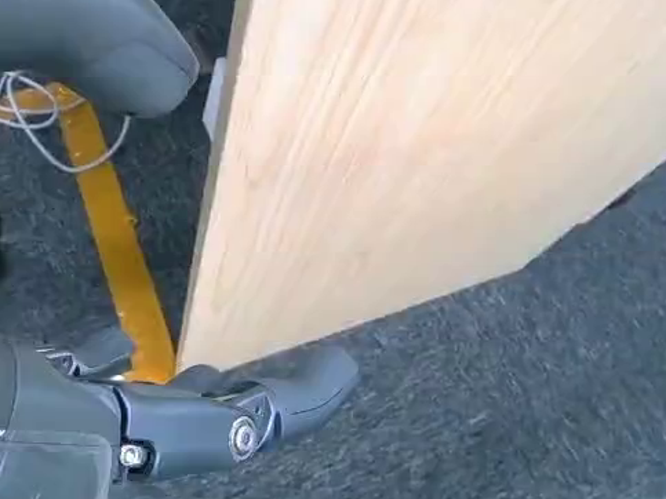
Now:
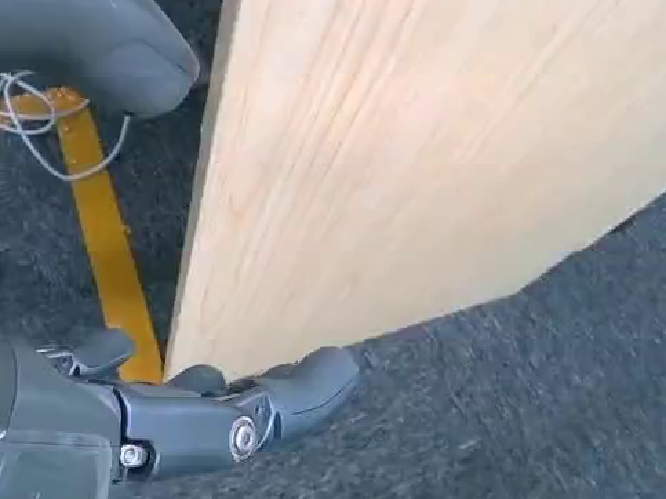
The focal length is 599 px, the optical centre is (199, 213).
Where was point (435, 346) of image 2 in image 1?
[441, 324]
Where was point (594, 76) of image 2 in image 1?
[595, 40]
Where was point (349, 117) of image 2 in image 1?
[359, 85]
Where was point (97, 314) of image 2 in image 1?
[107, 303]
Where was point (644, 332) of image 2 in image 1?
[647, 304]
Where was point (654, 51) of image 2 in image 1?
[652, 14]
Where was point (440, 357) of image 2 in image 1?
[447, 334]
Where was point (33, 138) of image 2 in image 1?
[37, 132]
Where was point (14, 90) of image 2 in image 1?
[16, 85]
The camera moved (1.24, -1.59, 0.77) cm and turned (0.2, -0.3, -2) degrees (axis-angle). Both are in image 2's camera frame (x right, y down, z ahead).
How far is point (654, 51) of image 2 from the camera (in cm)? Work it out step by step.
In image 1: (652, 14)
Lens distortion: too large to triangulate
Depth by eye ~ 40.4 cm
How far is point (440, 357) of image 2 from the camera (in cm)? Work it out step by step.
In image 1: (447, 334)
Lens distortion: small
Corrected for the turn = (447, 334) rotated by (-0.2, 0.3, 2) degrees = (446, 345)
Disparity in y = 345 - 357 = -12 px
Pixels from centre = 345 - 213 = 132 px
Depth = (focal length * move down - pixels from centre * move ahead) / disparity = (599 * (-1.59) - 132 * 0.77) / (-12) = (-952.41 - 101.64) / (-12) = -1054.05 / (-12) = 87.8 cm
